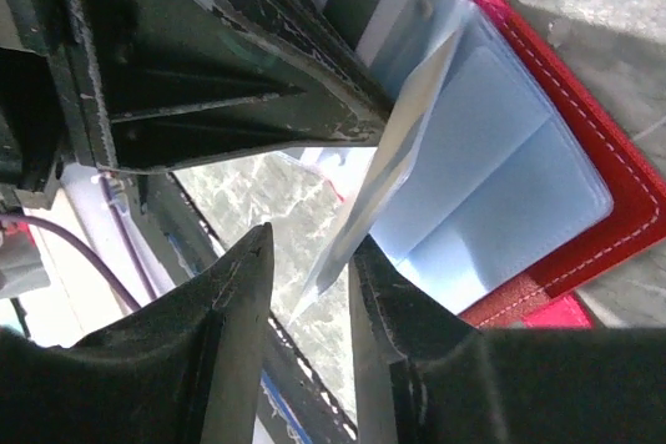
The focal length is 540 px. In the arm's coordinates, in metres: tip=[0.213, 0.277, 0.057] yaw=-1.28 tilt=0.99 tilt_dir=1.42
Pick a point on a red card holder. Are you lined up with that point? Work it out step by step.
Red card holder: pixel (647, 216)
Spot straight below the gripper: (397, 200)
Offset right in the image ≈ 0.065 m
Offset up in the image ≈ 0.025 m (as if seen from straight overhead; perspective puts the point's pixel below the landing spot)
Image right, in the arm's axes = (cos(yaw), sin(yaw)) = (cos(-1.28), sin(-1.28)) = (0.287, -0.958)
Image up, in the arm's axes = (-sin(yaw), cos(yaw)) = (0.958, 0.287)
Move = offset right × image right + offset up × image up = 0.065 × (0.287, -0.958) + 0.025 × (0.958, 0.287) = (0.043, -0.055) m
Goal = tip + move = (0.213, 0.277) + (0.043, -0.055) = (0.256, 0.222) m
Distance to move = √(0.043² + (-0.055)²) = 0.070 m
Lined up (within 0.02 m)? 0.070 ≥ 0.02, so no
